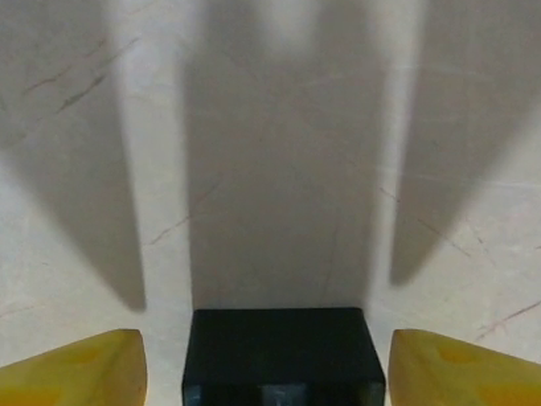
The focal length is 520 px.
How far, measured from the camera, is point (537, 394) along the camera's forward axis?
0.237 ft

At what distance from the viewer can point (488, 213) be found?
92 mm

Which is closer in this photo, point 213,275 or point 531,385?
point 531,385

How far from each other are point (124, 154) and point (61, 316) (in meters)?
0.035

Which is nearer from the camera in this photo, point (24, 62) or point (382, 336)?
point (24, 62)

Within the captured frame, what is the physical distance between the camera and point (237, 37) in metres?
0.078

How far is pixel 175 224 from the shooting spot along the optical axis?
9.0 cm

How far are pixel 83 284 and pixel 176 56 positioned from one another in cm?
4.5

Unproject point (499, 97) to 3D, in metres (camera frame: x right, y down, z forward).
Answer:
(0.037, -0.017, 0.084)

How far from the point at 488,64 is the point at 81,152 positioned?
67 millimetres

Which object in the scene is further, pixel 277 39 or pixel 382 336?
pixel 382 336

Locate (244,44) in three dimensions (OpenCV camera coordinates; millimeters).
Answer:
(-4, -25, 79)

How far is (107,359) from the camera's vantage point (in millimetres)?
79

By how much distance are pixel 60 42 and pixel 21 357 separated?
2.39 inches

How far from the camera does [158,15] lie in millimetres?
76

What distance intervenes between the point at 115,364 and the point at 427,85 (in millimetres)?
65

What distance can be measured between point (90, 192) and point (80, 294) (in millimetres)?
20

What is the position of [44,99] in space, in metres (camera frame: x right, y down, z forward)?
(-0.036, -0.016, 0.081)

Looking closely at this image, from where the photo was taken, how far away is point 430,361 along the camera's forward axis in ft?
0.257

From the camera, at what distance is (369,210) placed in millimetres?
91

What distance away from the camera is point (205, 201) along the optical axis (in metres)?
0.089
